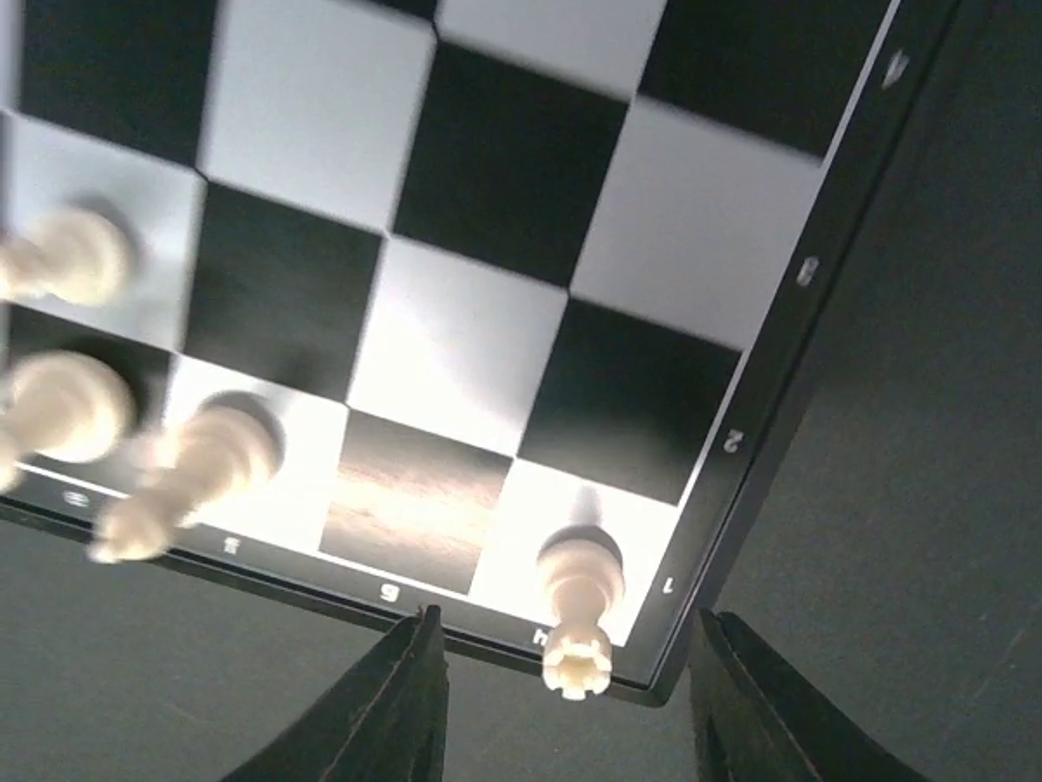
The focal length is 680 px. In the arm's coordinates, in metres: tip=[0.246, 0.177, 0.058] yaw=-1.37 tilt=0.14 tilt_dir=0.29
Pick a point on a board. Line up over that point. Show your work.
Board: pixel (494, 236)
Spot straight below the gripper: (568, 532)
Gap right in the picture ≈ -0.012 m
Gap up in the picture ≈ 0.055 m
Picture right, in the arm's axes = (cos(yaw), sin(yaw)) = (cos(-1.37), sin(-1.37)) = (0.199, -0.980)
Picture up, in the arm's axes = (-sin(yaw), cos(yaw)) = (0.980, 0.199)
Move = gap right × picture right + gap up × picture up = -0.012 × (0.199, -0.980) + 0.055 × (0.980, 0.199) = (0.052, 0.023) m
Goal = tip + move = (0.246, 0.177) + (0.052, 0.023) = (0.298, 0.200) m
Length of the move = √(0.052² + 0.023²) = 0.057 m
Already lined up (within 0.02 m)? 0.057 ≥ 0.02, so no
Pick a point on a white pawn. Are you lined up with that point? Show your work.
White pawn: pixel (71, 411)
Spot straight below the gripper: (568, 532)
Gap right in the picture ≈ -0.083 m
Gap up in the picture ≈ 0.028 m
Picture right, in the arm's axes = (cos(yaw), sin(yaw)) = (cos(-1.37), sin(-1.37)) = (0.199, -0.980)
Picture up, in the arm's axes = (-sin(yaw), cos(yaw)) = (0.980, 0.199)
Move = gap right × picture right + gap up × picture up = -0.083 × (0.199, -0.980) + 0.028 × (0.980, 0.199) = (0.011, 0.087) m
Goal = tip + move = (0.246, 0.177) + (0.011, 0.087) = (0.257, 0.264) m
Length of the move = √(0.011² + 0.087²) = 0.088 m
Lined up (within 0.02 m)? 0.088 ≥ 0.02, so no
